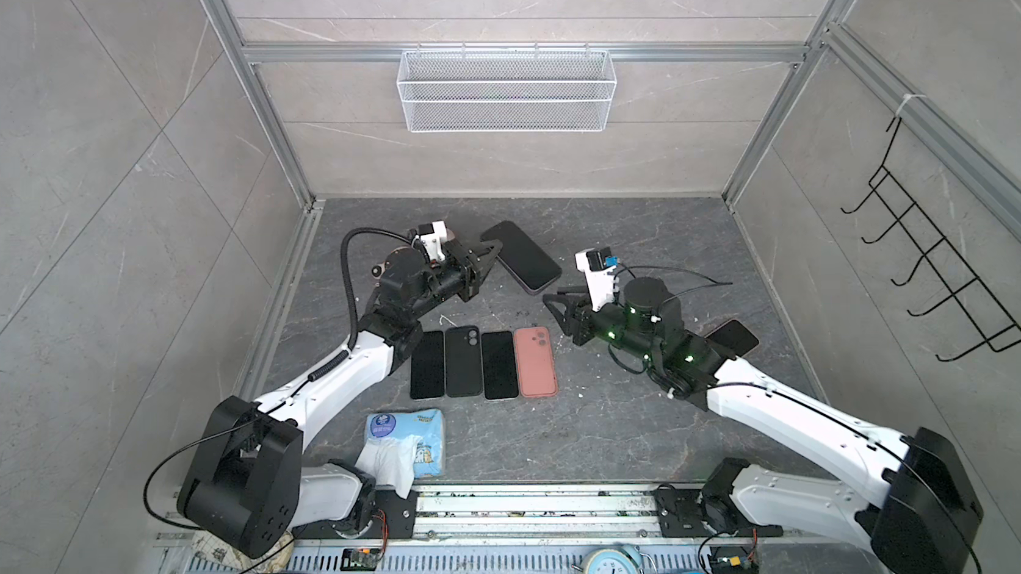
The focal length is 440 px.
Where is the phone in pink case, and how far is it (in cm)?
(500, 373), 90.1 cm
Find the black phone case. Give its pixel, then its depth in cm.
(463, 344), 95.1 cm
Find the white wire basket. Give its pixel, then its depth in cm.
(495, 99), 95.6 cm
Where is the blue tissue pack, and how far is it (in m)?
(428, 424), 0.794 m
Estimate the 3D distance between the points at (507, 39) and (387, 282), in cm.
59.6
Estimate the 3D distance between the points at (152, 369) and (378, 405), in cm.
37.7
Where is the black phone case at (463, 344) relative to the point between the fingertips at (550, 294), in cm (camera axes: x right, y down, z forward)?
-16.5, 13.3, 18.7
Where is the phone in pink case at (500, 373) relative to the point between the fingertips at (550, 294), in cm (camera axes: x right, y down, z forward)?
-8.7, 17.8, 13.8
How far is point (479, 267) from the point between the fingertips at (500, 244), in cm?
7.8
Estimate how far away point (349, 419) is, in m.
0.853
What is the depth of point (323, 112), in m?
1.067
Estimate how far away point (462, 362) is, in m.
0.915
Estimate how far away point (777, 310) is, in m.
1.069
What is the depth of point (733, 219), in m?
1.254
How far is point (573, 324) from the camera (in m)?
0.666
